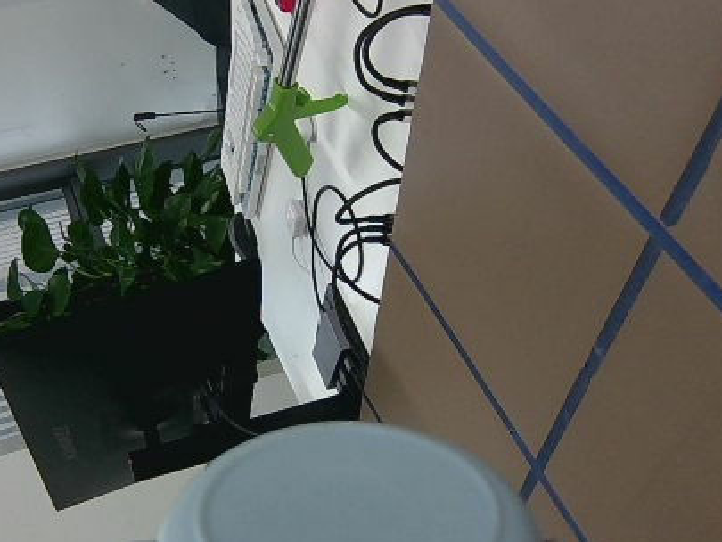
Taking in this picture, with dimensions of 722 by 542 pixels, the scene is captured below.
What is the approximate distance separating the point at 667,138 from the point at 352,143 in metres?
0.58

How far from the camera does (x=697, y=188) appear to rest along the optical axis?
15.73 inches

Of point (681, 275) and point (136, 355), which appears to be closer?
point (681, 275)

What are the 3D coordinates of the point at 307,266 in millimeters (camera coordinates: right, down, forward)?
(-80, -7, 1240)

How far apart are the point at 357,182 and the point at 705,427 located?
23.60 inches

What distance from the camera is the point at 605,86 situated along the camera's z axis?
17.26 inches

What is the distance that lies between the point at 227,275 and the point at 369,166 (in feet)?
0.66

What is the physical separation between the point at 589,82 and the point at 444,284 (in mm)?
249

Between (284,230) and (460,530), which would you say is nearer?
(460,530)

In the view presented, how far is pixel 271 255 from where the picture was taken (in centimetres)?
141.8

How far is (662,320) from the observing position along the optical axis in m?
0.45

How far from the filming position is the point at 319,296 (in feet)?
4.01

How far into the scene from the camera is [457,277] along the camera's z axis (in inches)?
25.32

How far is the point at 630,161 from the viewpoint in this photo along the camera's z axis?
0.44m

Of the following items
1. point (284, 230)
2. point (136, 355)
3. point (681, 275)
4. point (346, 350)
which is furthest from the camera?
point (284, 230)

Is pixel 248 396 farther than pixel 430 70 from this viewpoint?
Yes

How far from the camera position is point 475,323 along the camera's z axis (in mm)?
639

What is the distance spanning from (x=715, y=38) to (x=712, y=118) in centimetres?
3.5

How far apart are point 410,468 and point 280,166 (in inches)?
44.68

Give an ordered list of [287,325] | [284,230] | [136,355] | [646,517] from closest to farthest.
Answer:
1. [646,517]
2. [136,355]
3. [284,230]
4. [287,325]

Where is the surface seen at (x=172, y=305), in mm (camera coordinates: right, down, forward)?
(-212, 39, 914)

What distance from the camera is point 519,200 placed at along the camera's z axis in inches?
21.19

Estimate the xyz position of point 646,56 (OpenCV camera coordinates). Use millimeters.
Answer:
(134, -101, 407)
